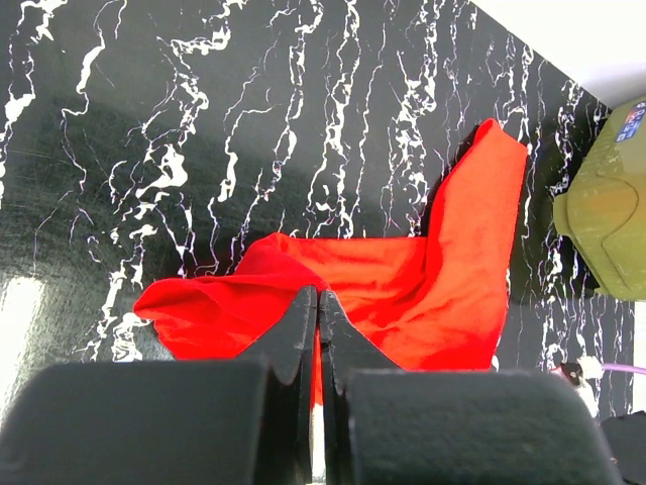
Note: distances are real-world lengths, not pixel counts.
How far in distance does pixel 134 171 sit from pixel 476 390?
37.6 centimetres

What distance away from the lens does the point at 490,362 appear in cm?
49.5

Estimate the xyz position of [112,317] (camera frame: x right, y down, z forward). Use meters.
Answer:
(-0.180, 0.061, 0.332)

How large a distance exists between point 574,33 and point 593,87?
6.13 inches

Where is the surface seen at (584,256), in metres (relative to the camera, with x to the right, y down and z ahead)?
(0.434, 0.017, 0.650)

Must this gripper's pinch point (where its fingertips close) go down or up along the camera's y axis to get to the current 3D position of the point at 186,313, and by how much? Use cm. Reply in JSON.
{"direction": "down", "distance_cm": 2.7}

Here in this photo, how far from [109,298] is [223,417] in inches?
13.78

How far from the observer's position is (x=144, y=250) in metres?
0.349

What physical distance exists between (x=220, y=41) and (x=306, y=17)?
0.115 m

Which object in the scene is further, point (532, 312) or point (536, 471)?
point (532, 312)

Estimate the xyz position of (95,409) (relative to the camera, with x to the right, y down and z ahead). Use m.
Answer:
(-0.018, 0.013, 0.031)

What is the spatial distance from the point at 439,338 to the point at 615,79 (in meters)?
0.616

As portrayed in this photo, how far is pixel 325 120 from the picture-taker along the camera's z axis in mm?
453

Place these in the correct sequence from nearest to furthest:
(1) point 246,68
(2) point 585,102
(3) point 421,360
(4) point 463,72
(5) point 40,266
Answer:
(5) point 40,266
(1) point 246,68
(3) point 421,360
(4) point 463,72
(2) point 585,102

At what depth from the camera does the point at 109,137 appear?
0.343m

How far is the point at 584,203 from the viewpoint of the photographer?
607mm

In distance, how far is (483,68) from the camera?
23.69 inches

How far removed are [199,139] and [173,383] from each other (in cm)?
38.3

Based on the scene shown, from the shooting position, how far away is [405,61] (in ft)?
1.716

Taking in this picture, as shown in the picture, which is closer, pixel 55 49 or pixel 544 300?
pixel 55 49

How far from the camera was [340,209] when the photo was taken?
0.452 m

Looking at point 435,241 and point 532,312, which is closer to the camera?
point 435,241

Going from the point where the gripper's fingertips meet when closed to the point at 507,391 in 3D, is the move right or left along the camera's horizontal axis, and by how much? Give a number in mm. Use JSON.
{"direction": "right", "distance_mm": 17}

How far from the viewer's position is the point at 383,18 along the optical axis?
511 millimetres

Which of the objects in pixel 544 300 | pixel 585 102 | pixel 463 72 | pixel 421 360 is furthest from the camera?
pixel 585 102

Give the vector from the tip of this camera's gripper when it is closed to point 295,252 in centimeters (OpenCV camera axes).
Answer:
(-2.8, -1.3, 25.6)

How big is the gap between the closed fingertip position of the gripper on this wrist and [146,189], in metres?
0.269
